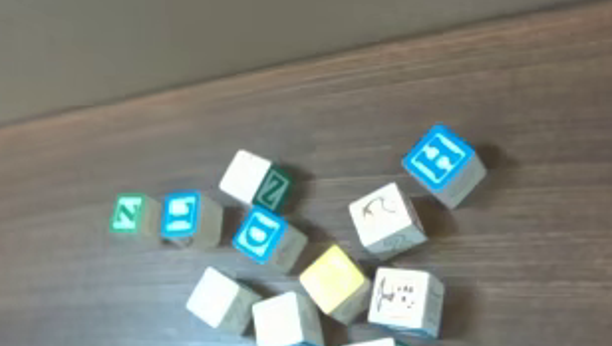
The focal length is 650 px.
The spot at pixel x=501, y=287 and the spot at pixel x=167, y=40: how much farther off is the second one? 12.2 centimeters
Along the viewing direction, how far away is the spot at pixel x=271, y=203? 42.7 centimeters
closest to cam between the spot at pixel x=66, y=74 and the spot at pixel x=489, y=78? The spot at pixel x=489, y=78
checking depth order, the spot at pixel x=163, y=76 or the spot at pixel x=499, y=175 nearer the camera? The spot at pixel x=499, y=175
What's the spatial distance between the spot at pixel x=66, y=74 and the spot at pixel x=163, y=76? 8.6 centimeters
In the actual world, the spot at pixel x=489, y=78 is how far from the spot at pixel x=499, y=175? 6.5 centimeters
